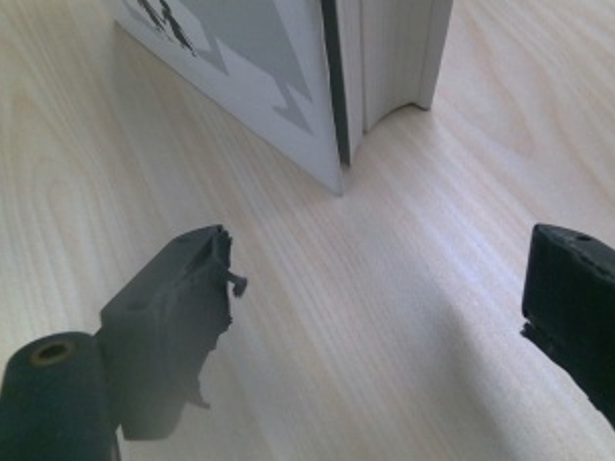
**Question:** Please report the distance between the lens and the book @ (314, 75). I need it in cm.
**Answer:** 11.3 cm

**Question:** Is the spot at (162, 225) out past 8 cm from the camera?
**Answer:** yes

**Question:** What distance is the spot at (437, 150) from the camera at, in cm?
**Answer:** 16.9 cm

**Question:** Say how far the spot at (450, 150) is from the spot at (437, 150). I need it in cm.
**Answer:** 0.5 cm

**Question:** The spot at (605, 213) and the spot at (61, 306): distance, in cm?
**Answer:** 20.4 cm

